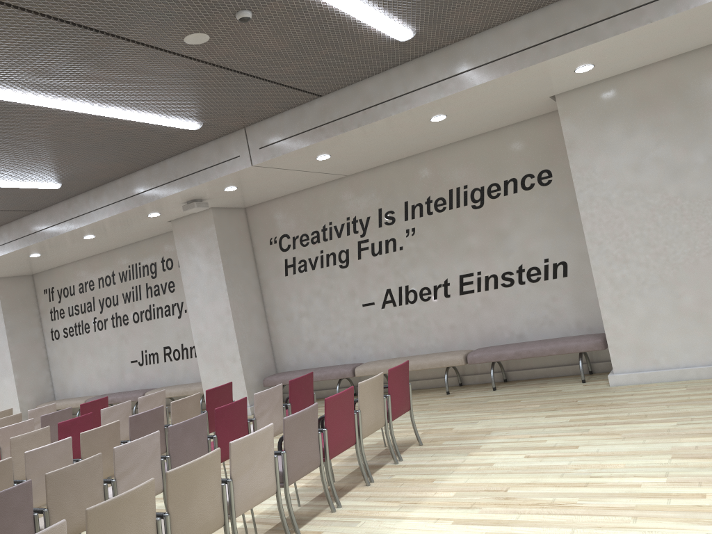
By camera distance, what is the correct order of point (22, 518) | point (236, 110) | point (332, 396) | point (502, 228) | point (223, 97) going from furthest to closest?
point (502, 228)
point (236, 110)
point (223, 97)
point (332, 396)
point (22, 518)

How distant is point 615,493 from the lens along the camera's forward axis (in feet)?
13.8

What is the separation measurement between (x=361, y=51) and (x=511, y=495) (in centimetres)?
425

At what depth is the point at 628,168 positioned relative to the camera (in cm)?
702

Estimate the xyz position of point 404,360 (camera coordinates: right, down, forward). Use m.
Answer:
(0.71, 1.37, 9.07)

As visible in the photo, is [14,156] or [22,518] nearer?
[22,518]

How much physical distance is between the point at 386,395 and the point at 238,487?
2.15m

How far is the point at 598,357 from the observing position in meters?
8.16

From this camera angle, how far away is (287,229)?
10610 mm

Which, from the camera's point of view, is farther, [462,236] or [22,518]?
[462,236]

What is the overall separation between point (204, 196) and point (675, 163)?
6.27m

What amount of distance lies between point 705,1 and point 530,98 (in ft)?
7.32

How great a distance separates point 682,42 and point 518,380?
15.3ft

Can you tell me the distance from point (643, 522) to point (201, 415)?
11.7 feet

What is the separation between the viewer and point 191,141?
26.3ft

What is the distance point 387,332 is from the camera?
32.0 ft

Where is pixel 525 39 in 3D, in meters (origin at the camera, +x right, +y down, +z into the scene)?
(1.65, -2.22, 6.00)

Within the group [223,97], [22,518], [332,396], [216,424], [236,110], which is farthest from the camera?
[236,110]

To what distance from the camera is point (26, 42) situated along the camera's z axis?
4.61m

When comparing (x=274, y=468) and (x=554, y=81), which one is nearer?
(x=274, y=468)

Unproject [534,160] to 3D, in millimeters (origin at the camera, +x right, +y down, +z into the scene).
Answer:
(2426, -1459, 8387)

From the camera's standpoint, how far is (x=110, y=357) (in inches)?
523

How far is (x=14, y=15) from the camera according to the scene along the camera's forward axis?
4.20m
